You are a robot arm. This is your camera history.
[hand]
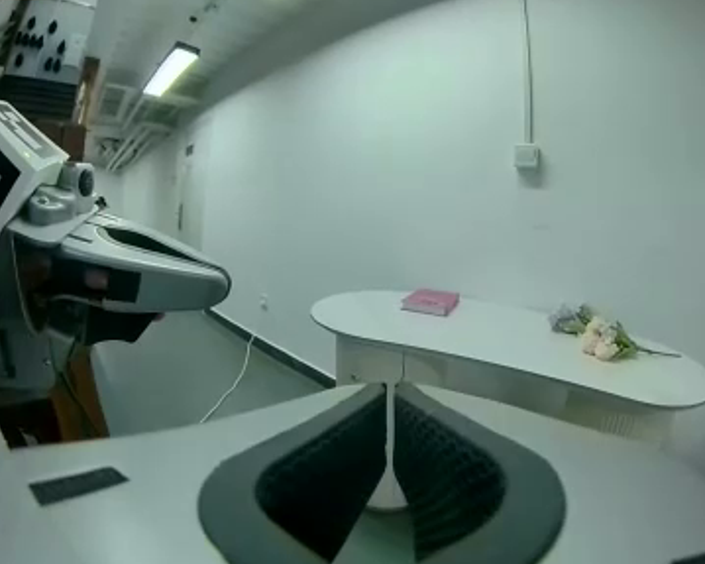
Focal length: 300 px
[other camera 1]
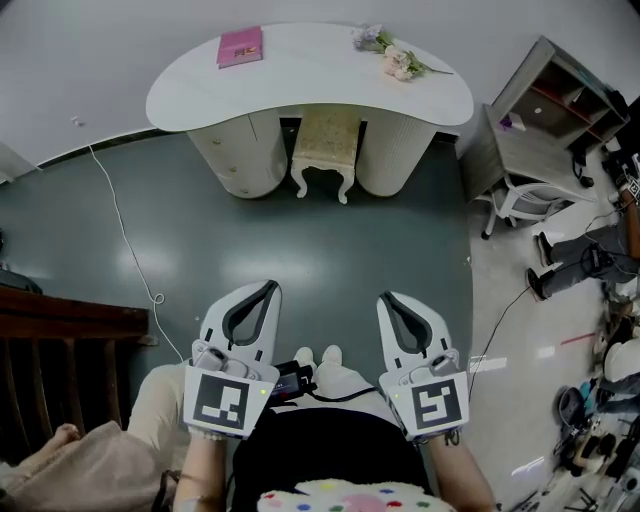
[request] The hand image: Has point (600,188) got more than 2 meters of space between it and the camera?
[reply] no
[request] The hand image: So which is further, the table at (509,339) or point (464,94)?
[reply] point (464,94)
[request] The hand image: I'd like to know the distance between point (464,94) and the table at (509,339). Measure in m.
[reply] 0.980 meters
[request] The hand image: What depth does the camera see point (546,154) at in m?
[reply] 0.837 meters
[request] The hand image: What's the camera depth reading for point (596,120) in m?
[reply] 0.697 meters
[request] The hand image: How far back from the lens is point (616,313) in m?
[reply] 0.745 meters
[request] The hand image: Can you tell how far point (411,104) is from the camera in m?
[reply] 1.192 meters
